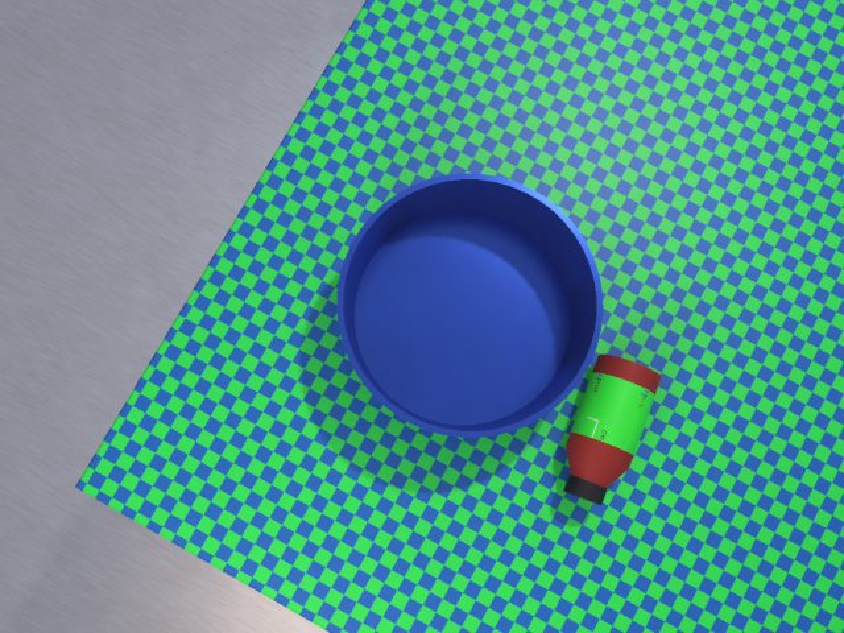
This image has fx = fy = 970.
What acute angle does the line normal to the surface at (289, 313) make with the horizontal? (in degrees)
90

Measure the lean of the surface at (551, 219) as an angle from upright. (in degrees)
3

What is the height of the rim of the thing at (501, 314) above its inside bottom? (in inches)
3

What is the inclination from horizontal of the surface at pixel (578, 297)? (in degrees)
85

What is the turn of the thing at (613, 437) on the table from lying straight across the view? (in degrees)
69

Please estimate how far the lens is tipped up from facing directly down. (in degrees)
7

